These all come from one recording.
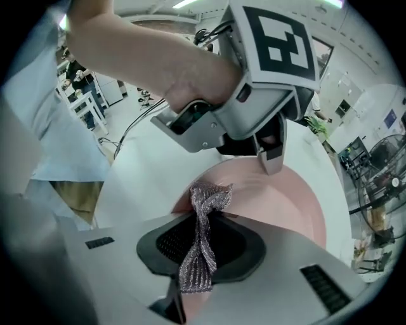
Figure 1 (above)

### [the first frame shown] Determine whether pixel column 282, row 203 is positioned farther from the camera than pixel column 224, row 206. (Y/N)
Y.

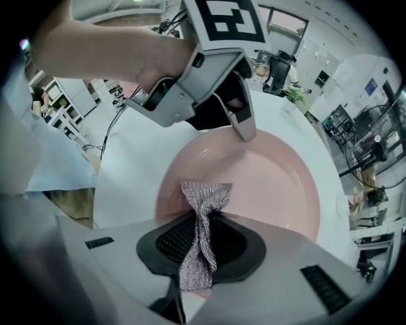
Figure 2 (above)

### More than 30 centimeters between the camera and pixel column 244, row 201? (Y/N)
N.

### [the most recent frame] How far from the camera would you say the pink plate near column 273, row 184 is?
Approximately 13.9 centimeters.

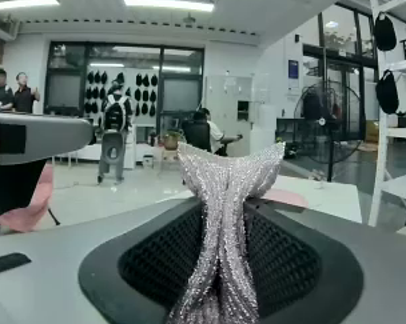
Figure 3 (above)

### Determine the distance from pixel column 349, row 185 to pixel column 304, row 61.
Approximately 444.2 centimeters.

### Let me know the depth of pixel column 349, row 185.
Approximately 90.1 centimeters.

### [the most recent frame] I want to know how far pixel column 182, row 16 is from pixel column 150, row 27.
Approximately 77.3 centimeters.

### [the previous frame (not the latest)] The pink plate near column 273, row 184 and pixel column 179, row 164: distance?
Approximately 15.3 centimeters.

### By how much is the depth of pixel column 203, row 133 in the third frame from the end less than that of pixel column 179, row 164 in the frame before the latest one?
2.1 centimeters.

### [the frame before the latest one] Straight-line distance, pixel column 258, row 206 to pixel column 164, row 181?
Approximately 13.6 centimeters.

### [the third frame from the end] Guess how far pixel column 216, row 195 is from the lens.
Approximately 9.2 centimeters.

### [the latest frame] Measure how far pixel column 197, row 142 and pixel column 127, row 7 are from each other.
Approximately 257.4 centimeters.

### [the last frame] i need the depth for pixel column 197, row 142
Approximately 263.2 centimeters.

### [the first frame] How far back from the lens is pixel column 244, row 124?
Approximately 7.7 centimeters.

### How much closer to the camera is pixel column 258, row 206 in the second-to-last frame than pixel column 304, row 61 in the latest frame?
396.7 centimeters.

